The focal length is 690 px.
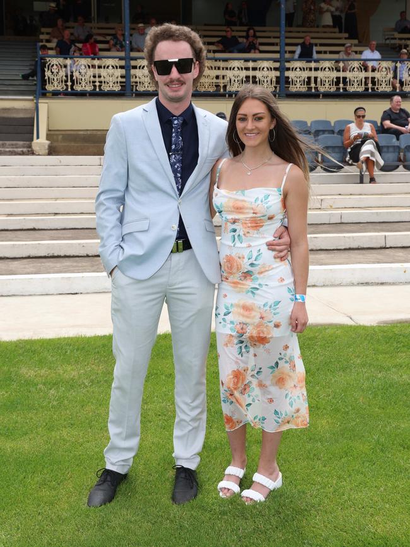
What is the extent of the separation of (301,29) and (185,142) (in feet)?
63.7

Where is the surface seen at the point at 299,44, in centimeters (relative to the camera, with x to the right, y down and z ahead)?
(264, -640, 1922)

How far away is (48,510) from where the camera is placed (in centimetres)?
319

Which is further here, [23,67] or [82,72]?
[23,67]

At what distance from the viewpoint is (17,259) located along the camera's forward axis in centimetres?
821

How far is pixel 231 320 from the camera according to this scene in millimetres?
3148

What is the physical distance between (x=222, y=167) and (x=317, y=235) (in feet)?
19.1

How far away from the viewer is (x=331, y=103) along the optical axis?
52.7 feet

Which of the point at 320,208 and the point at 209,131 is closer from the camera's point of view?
the point at 209,131

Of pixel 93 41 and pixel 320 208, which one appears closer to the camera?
pixel 320 208

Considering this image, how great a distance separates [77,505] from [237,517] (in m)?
0.75

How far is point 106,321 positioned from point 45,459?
2497 mm

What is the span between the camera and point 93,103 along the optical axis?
49.9ft

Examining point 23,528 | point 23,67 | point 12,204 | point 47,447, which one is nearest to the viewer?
point 23,528

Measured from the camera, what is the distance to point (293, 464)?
360cm

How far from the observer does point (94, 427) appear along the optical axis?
13.2 ft

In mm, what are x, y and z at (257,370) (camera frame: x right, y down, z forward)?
(243, 453, 3213)

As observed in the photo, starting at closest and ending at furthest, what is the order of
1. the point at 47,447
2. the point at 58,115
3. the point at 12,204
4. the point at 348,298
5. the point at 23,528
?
the point at 23,528
the point at 47,447
the point at 348,298
the point at 12,204
the point at 58,115

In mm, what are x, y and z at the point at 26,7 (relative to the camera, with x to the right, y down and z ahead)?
(-6123, -9114, 23609)

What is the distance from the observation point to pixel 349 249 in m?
8.90

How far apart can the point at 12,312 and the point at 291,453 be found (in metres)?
3.55

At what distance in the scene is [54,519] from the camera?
3.11m

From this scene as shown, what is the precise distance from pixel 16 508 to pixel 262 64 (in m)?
14.7
